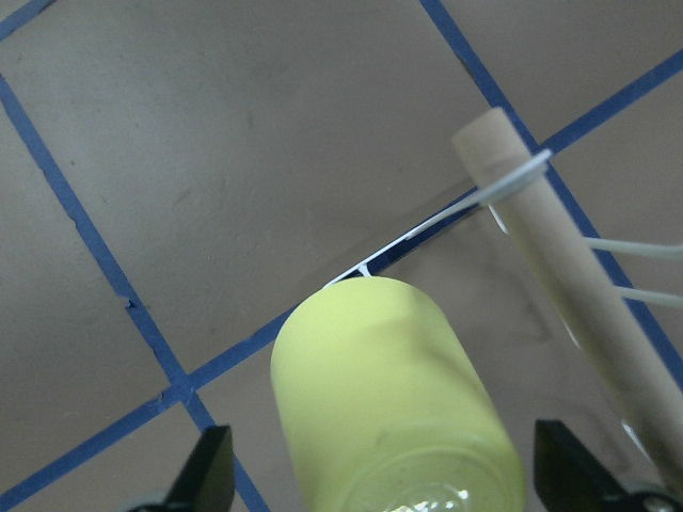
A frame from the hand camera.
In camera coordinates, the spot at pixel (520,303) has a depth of 27.8 centimeters.
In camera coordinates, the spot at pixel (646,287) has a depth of 27.5 centimeters.
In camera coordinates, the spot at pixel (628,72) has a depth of 28.0 centimeters.
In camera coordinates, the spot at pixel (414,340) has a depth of 15.4 centimeters.
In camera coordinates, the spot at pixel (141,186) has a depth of 28.9 centimeters.
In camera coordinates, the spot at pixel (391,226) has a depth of 28.2 centimeters.
